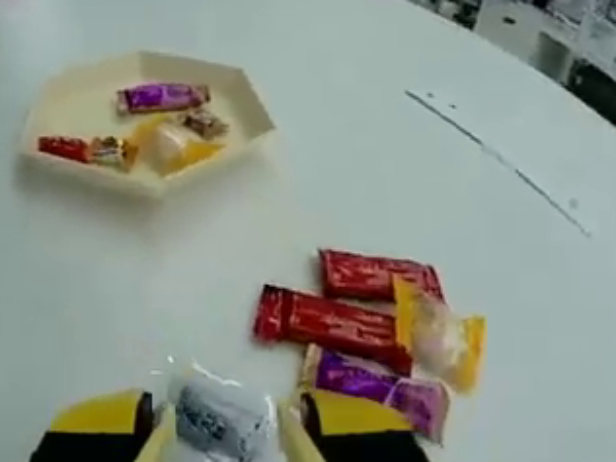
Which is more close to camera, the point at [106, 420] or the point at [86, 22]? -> The point at [106, 420]
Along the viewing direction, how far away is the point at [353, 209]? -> 315 millimetres
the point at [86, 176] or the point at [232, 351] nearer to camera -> The point at [232, 351]
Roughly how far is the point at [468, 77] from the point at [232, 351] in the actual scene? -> 623 millimetres
